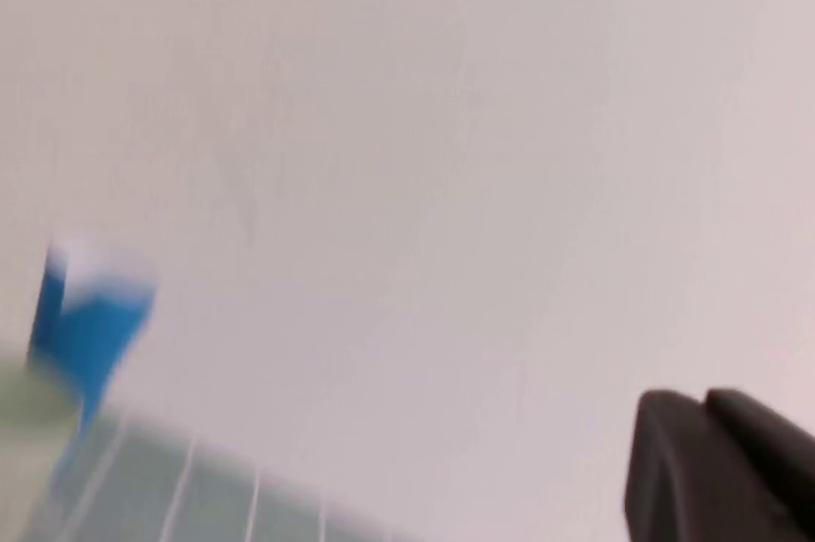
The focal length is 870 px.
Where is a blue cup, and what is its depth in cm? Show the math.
Pixel: (97, 296)
Endpoints: (37, 315), (124, 354)
Size in pixels = √((124 − 37)² + (354 − 315)²) = 95 px
Real size ≈ 4.8 cm
Distance = focal length × real size ÷ size in pixels = 870 × 4.8 ÷ 95 = 44.0 cm
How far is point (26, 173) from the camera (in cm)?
56.4
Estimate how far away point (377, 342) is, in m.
0.58
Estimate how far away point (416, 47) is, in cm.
53.7
